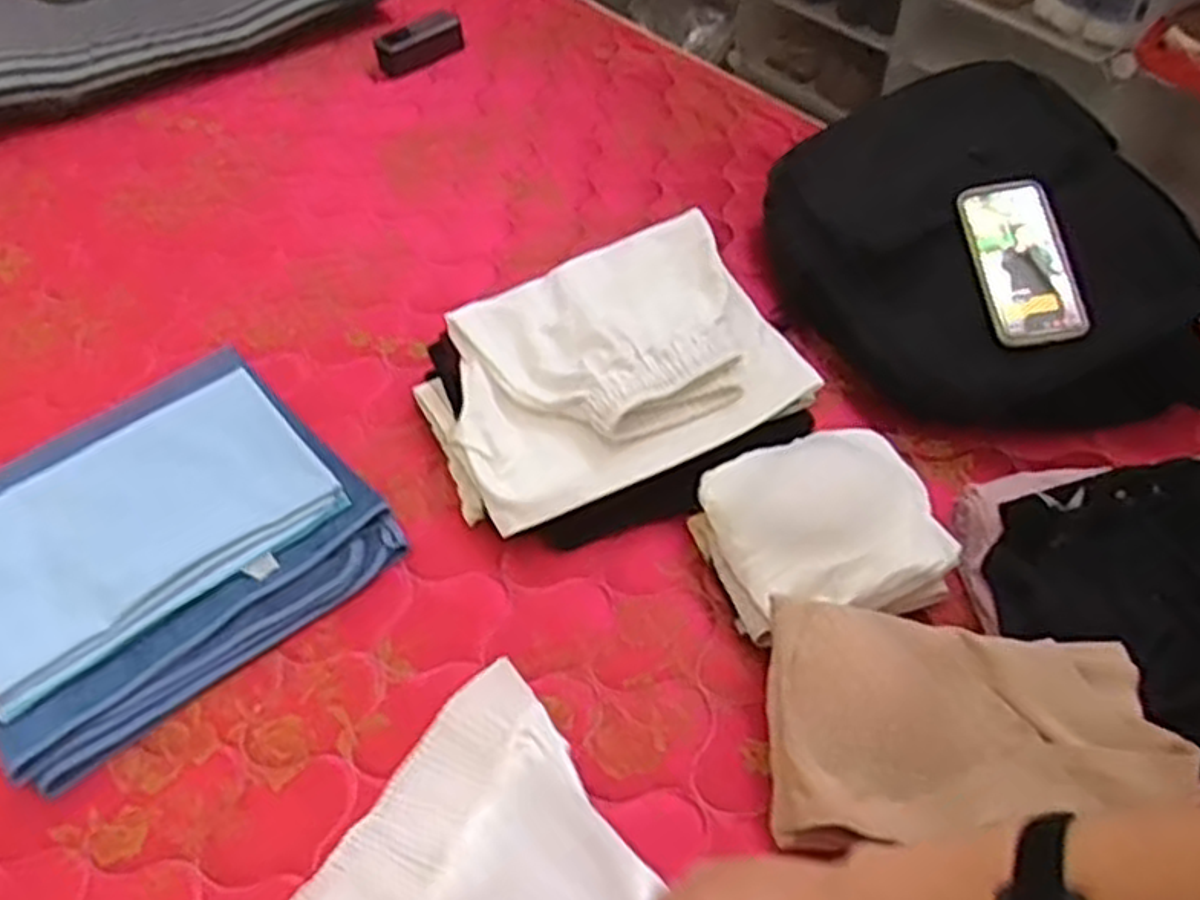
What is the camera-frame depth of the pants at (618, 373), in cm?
88.3
